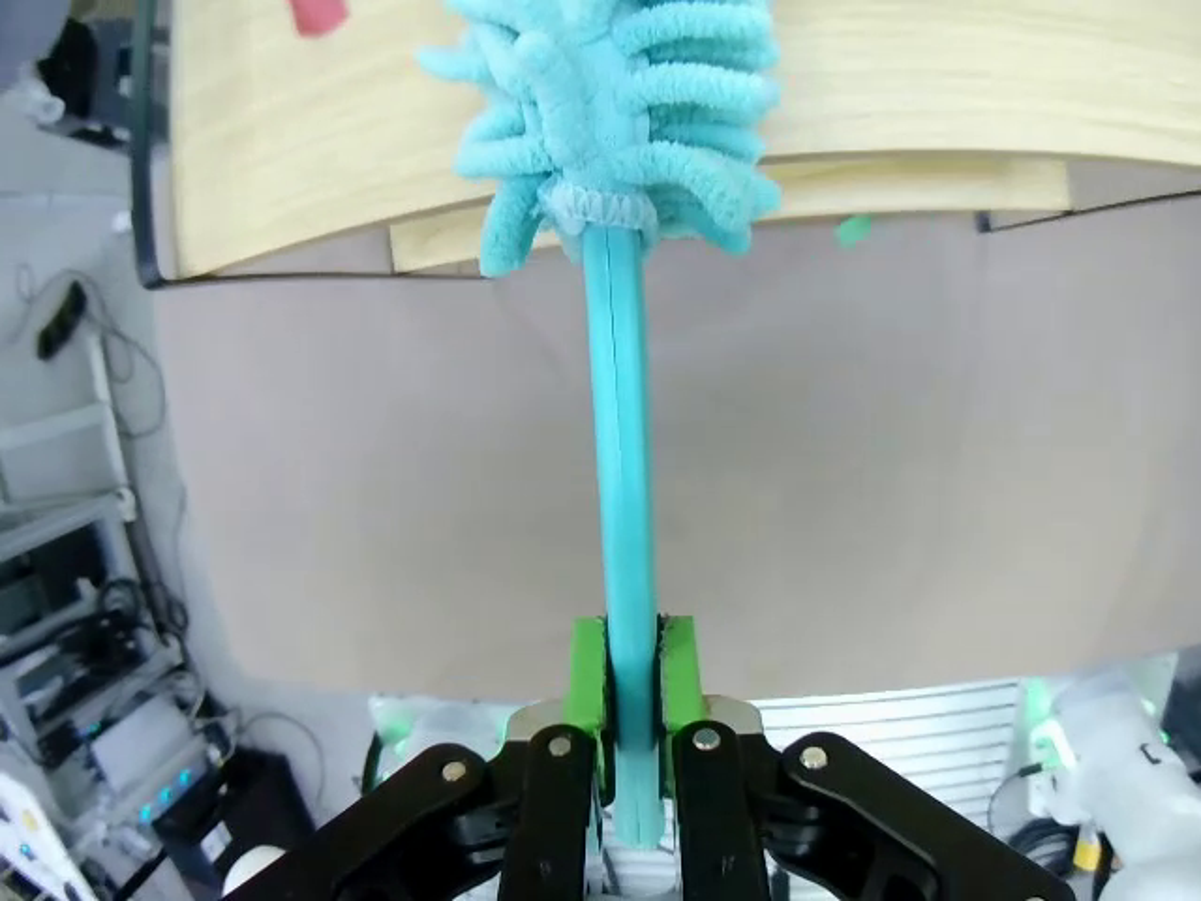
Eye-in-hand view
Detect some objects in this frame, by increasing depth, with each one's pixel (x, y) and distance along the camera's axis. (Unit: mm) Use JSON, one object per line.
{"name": "green tape piece", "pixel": [684, 702], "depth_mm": 119}
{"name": "green tape piece", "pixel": [584, 704], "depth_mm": 122}
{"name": "light wooden board", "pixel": [280, 137], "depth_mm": 193}
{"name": "light wooden board", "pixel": [899, 183], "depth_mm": 320}
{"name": "green tape piece", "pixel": [851, 231], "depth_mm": 478}
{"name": "light wooden board", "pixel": [931, 449], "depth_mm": 506}

